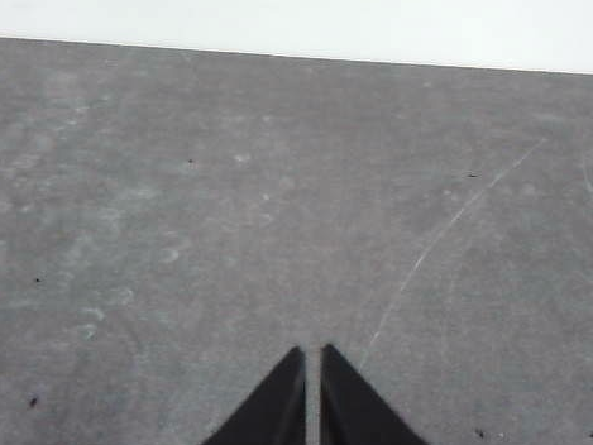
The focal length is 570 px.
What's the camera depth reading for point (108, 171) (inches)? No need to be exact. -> 17 inches
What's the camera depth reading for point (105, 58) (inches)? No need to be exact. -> 25 inches
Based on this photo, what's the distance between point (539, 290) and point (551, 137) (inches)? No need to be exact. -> 10 inches
